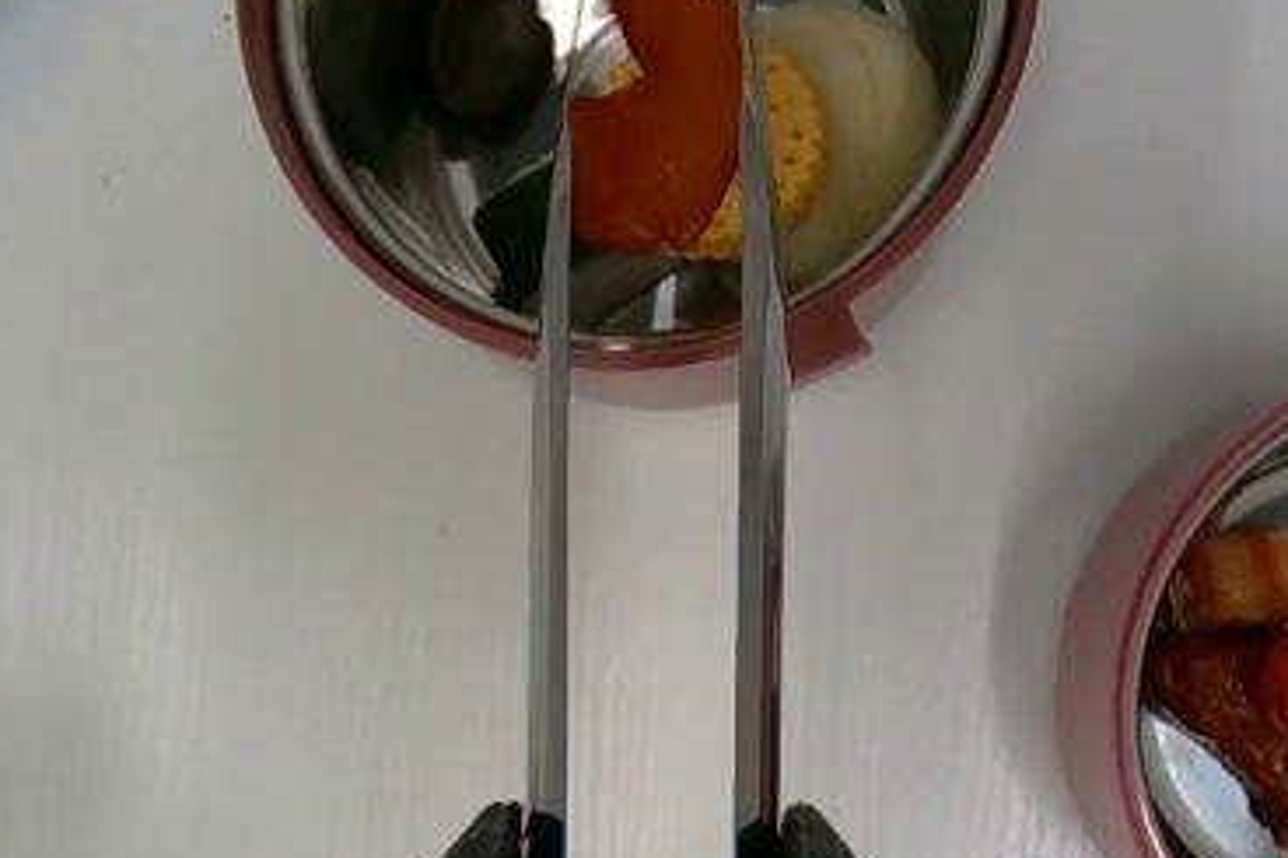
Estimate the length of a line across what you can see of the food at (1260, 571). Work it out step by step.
Actual size ~ 2.0 cm
Opposite edges: (1260, 534), (1260, 625)
Size in the image = 625 - 534 = 91 px
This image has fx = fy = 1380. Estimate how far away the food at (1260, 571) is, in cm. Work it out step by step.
Depth = focal length * actual size / size in the image = 1380 * 2.0 / 91 = 30.3 cm
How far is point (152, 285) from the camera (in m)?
0.346
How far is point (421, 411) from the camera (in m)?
0.341
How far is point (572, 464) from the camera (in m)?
0.339
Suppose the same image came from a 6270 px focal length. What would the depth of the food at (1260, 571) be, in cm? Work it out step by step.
Depth = focal length * actual size / size in the image = 6270 * 2.0 / 91 = 137.8 cm
